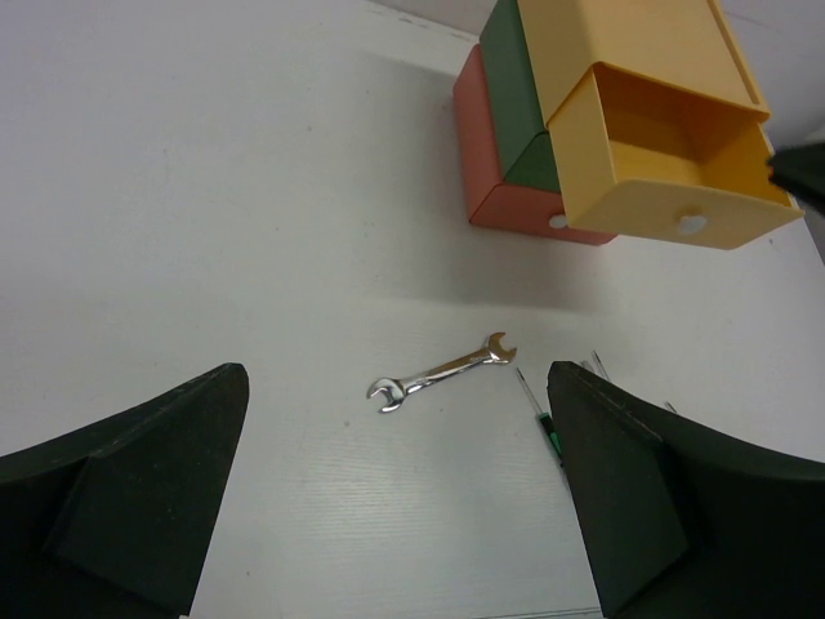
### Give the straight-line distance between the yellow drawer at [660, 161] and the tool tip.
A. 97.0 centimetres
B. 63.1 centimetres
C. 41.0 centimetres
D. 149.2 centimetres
C

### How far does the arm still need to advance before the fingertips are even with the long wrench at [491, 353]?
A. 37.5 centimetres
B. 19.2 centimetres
B

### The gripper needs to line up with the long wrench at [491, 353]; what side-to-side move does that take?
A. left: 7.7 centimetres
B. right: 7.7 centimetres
B

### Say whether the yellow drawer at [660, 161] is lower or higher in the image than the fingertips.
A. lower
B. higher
B

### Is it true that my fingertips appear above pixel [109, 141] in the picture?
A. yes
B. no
B

